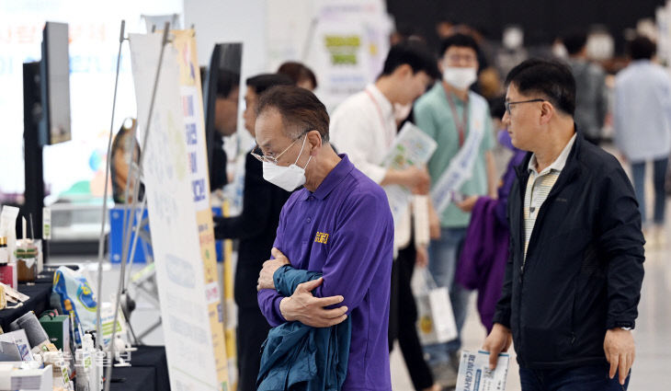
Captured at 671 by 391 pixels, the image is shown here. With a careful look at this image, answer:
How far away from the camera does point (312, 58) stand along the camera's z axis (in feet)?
51.4

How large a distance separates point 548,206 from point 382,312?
0.88 m

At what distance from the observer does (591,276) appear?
18.4ft

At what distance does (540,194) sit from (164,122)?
1.18 m

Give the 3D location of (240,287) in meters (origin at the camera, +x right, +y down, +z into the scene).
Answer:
(-0.38, 0.36, 7.55)

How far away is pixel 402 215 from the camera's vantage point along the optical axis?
9.32 meters

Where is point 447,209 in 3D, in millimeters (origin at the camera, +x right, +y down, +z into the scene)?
(624, 77, 10680)

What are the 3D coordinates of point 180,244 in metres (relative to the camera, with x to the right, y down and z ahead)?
(-0.45, 0.14, 5.56)

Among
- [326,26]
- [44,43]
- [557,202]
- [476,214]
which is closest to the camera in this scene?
[557,202]

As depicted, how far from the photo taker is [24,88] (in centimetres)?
756

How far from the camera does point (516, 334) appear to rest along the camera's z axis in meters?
5.84

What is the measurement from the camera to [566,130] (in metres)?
5.82

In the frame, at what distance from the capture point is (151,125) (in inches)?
224

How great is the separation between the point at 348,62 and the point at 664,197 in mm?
5882

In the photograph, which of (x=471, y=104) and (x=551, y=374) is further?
(x=471, y=104)

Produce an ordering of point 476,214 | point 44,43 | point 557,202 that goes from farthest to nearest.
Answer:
point 476,214 → point 44,43 → point 557,202

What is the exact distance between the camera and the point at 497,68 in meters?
37.8

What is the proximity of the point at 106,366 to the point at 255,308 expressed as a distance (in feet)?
2.96

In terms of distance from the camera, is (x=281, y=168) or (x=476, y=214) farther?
(x=476, y=214)

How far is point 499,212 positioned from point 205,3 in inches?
196

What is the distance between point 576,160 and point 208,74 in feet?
9.59

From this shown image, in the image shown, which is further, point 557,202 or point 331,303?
point 557,202

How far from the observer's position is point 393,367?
11.8m
